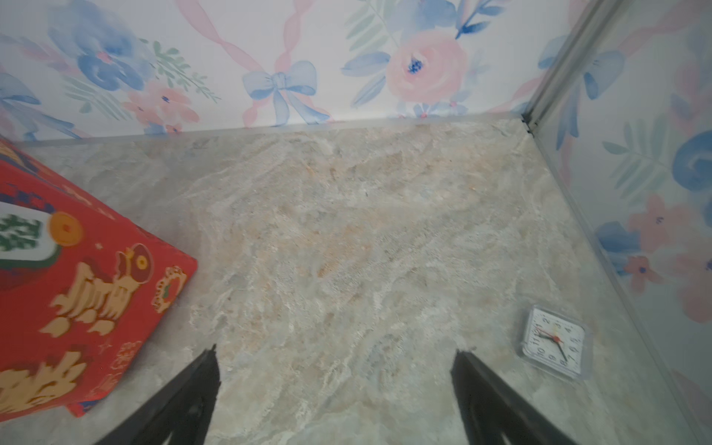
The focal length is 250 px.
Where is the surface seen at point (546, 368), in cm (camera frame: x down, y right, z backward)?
(15.1, 23.5, -27.8)

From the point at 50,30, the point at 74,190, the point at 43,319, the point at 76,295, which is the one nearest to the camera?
the point at 43,319

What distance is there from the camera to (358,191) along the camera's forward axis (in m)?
0.430

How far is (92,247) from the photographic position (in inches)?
8.81

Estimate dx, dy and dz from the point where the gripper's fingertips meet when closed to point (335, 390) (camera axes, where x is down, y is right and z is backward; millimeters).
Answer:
(131, -1, -196)

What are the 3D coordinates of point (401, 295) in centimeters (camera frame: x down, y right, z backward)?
(9.2, 8.7, -33.8)

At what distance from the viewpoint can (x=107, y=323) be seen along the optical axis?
24.7 cm

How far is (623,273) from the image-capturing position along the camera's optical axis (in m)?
0.366

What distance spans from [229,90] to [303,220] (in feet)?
0.986

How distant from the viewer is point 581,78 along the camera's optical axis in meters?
0.425

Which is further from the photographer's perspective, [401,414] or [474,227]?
[474,227]

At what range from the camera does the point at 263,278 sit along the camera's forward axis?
0.365m

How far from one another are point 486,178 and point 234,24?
48.1 cm

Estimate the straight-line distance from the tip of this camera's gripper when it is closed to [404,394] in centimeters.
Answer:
24.4

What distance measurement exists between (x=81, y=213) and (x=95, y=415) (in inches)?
9.61

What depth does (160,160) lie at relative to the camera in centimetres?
50.6

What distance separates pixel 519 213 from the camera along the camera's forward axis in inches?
15.21

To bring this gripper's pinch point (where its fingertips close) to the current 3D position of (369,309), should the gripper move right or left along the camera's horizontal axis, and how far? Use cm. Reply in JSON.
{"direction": "right", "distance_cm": 4.5}

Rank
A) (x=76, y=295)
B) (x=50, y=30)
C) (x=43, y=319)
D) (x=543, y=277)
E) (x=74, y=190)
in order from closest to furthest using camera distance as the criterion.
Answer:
(x=43, y=319) → (x=76, y=295) → (x=74, y=190) → (x=543, y=277) → (x=50, y=30)

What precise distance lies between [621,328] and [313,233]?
40.7 cm

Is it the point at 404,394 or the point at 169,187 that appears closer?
the point at 404,394

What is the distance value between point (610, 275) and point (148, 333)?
0.646 meters

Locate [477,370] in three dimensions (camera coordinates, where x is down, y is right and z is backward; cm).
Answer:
(4.7, 4.8, -8.5)

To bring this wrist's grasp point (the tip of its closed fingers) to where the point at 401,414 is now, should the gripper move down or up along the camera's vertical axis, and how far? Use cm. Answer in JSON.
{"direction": "down", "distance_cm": 14.7}

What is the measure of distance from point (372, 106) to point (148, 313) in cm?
49.4

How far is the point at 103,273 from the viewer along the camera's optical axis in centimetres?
23.3

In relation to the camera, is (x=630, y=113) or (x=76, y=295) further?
(x=630, y=113)
